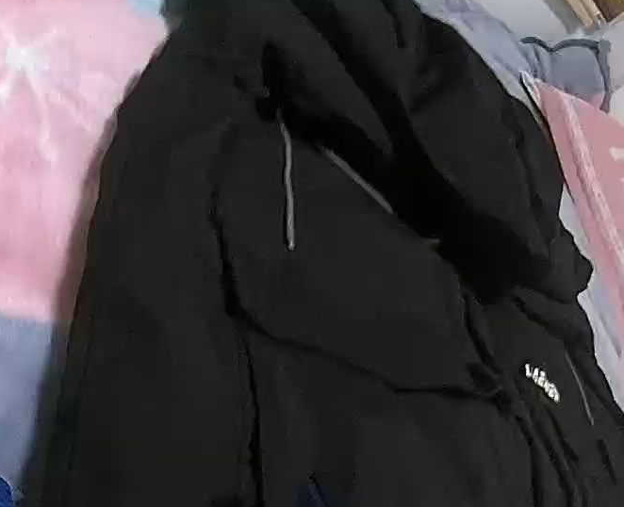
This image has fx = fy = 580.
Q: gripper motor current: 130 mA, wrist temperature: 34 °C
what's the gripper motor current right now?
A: the gripper motor current is 130 mA.
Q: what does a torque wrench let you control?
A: how tightly a bolt is turned
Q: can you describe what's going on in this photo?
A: a black jacket is spread out and takes up most of the view, with thin light-coloured strips and a small bit of white lettering on it. around it there are pink and bluish fabrics, including one with a pale starburst-like pattern on the left.
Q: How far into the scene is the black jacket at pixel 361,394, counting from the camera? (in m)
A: From the viewpoint of this photo, the black jacket at pixel 361,394 is 0.190m away.
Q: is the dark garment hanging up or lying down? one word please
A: lying
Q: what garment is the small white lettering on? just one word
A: jacket
